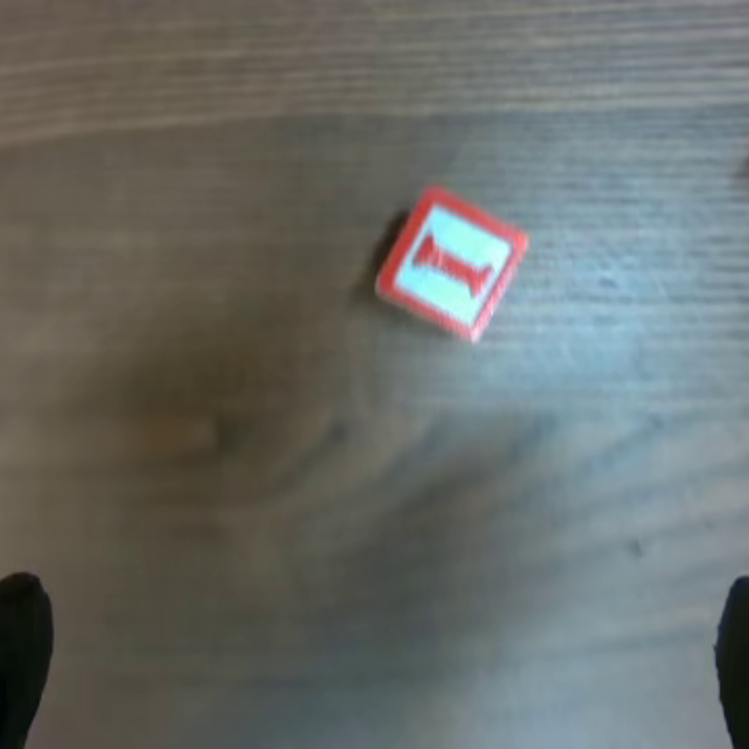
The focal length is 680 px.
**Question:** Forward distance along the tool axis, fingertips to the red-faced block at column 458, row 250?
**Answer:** 3.8 inches

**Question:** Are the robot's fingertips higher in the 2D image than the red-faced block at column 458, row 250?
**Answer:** no

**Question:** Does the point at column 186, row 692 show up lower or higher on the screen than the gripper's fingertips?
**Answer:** lower

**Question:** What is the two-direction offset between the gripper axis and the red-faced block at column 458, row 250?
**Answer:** 0.8 inches to the right, 1.0 inches up

